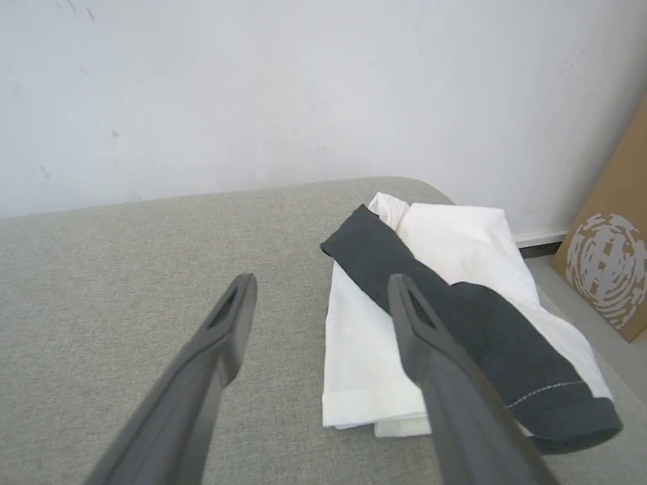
### Compute the depth of the black sleeve at 519,349 in camera coordinates. [millimeters] Leave out the unit.
164

### Compute the depth of the spot at 227,364 in camera coordinates. [millimeters] Leave out the unit.
80

### Compute the depth of the spot at 366,39 in camera coordinates. [millimeters] Leave out the unit.
464

